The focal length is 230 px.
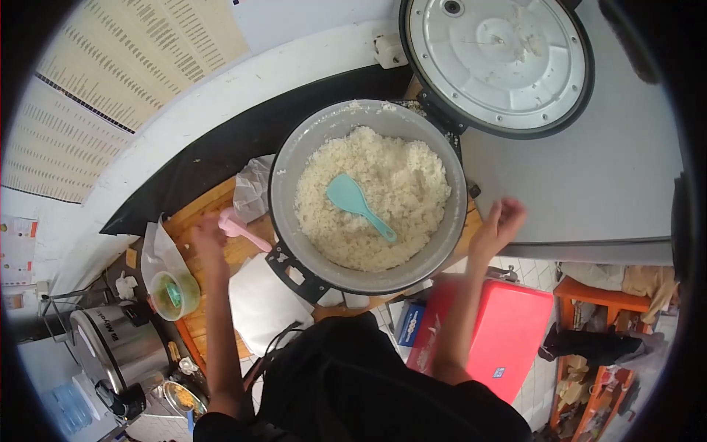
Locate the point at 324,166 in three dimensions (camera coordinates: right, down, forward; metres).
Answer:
(-0.046, -0.144, 0.506)

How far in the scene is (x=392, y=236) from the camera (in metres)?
0.496

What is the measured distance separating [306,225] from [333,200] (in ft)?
0.283

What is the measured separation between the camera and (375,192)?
50.6cm

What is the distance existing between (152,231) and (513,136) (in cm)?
109.1

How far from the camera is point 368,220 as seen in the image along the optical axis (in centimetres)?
50.2

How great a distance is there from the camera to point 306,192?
0.510 m

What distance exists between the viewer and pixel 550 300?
17.00 inches

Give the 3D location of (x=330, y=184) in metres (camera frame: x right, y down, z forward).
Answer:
(-0.033, -0.103, 0.515)

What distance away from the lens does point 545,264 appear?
1517 millimetres

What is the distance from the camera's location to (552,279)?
142.6 cm

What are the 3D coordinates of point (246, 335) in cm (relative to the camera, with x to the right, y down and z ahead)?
(-33.5, 36.3, 65.6)

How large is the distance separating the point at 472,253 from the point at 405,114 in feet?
0.953

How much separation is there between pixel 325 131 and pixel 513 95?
1.271ft

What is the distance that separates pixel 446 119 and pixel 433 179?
0.127 meters

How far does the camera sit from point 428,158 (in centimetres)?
41.2

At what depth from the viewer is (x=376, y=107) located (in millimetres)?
394
